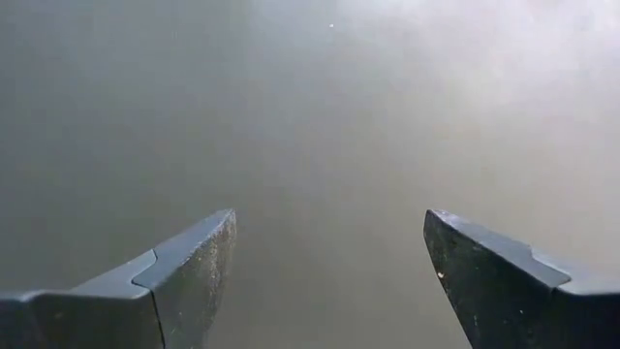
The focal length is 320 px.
pixel [206, 260] or pixel [475, 176] nearer to camera
Tell me briefly. Closer: pixel [206, 260]
Of pixel [366, 84] and pixel [127, 136], which one is farther from the camera? Tell me briefly. Probably pixel [366, 84].
Checking: how far is pixel [127, 136] from pixel [221, 308]? Tell me briefly. Just about 11.8 centimetres.
Check whether pixel [206, 295] lies at a greater depth than pixel [410, 216]. no
Say the depth of pixel [221, 308]. Tell me briefly. It's about 18.1 centimetres away.
